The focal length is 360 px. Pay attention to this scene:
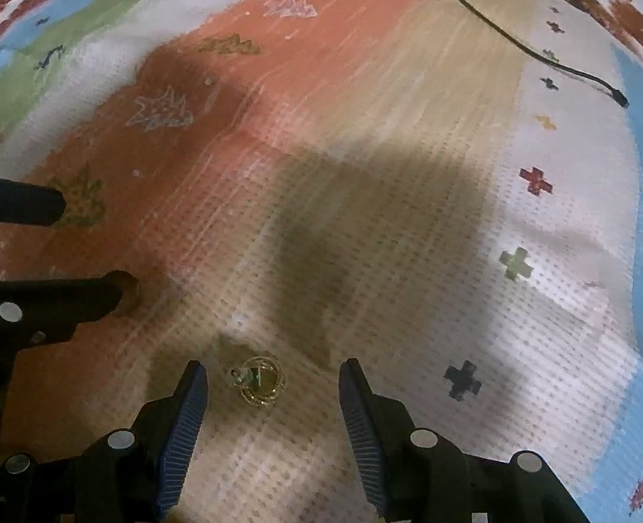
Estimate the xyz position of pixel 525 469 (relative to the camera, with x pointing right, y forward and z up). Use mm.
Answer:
(50, 65, -47)

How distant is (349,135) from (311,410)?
0.408 feet

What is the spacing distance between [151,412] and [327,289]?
0.266 feet

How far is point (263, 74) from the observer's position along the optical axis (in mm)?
183

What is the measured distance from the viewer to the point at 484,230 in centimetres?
15.2

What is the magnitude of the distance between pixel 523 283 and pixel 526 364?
35mm

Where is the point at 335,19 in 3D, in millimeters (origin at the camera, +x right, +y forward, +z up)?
(14, 210, 166)

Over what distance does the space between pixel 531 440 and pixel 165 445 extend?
0.446 feet

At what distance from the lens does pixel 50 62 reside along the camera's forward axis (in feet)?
0.628

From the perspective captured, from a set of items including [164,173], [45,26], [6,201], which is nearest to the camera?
[6,201]

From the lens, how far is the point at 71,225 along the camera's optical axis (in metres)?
0.141

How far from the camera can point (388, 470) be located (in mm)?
70

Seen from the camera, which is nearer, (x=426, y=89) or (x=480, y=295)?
(x=480, y=295)

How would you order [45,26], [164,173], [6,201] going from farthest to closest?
[45,26] > [164,173] > [6,201]

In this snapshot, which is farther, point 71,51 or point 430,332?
point 71,51

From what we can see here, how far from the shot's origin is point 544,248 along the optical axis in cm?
14.9

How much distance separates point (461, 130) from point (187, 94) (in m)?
0.149

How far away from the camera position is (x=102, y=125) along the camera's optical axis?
0.165 m

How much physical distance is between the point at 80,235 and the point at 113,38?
0.542 ft

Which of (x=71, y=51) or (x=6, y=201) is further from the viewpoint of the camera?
(x=71, y=51)

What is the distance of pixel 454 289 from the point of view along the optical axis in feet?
0.467

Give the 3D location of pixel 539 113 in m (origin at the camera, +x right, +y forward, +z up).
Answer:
(0.141, 0.189, 0.095)

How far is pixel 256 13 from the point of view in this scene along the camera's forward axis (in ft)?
0.690
